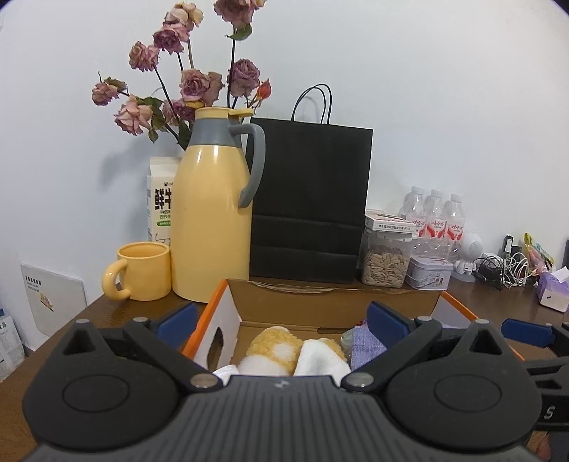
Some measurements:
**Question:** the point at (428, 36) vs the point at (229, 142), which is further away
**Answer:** That's the point at (428, 36).

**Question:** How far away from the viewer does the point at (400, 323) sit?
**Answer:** 102 millimeters or so.

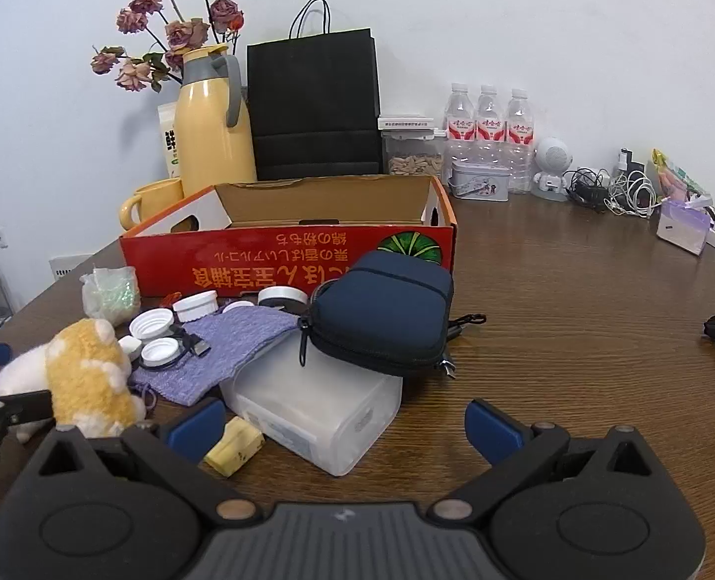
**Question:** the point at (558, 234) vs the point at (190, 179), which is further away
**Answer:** That's the point at (190, 179).

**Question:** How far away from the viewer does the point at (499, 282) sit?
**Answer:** 350 millimeters or so.

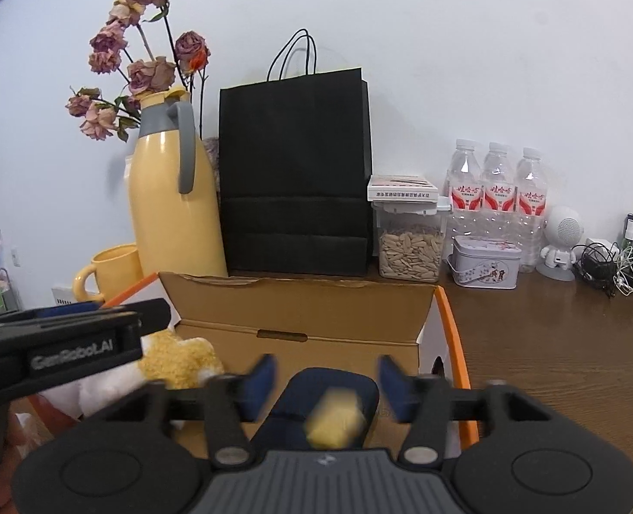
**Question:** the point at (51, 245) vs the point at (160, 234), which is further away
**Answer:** That's the point at (51, 245).

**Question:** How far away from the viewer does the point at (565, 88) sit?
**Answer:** 406 millimeters or so.

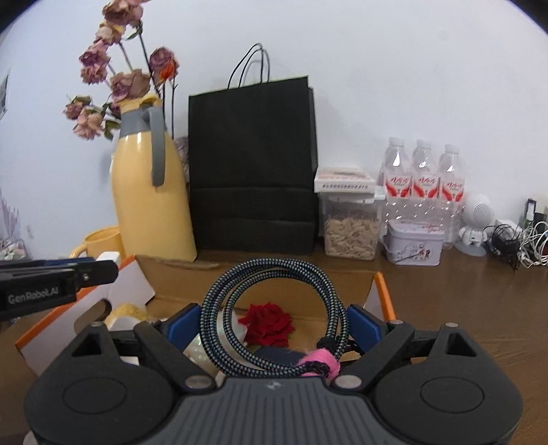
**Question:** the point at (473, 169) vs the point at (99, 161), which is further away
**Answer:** That's the point at (99, 161).

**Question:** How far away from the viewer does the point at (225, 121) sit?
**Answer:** 436 millimeters or so.

